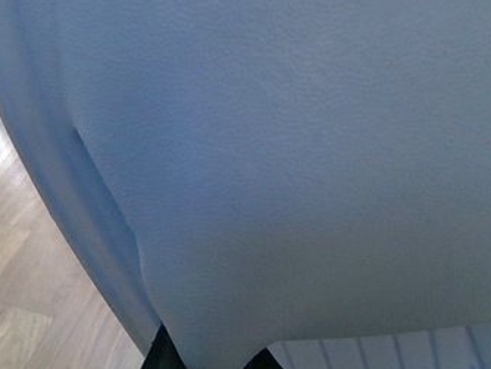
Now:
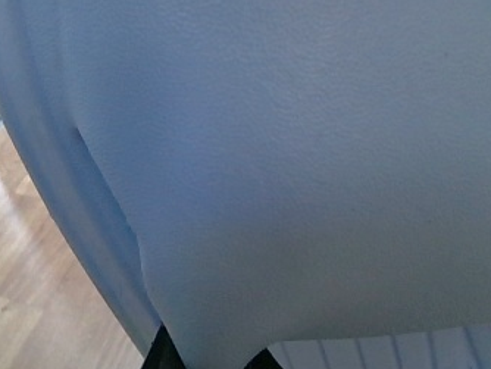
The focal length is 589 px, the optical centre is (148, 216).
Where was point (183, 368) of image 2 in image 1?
on the gripper
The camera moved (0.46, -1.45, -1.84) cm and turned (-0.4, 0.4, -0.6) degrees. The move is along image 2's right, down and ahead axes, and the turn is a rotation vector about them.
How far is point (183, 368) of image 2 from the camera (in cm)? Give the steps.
Same point in image 1: it moves with the camera, so can't triangulate
Estimated depth ≈ 8.1 cm
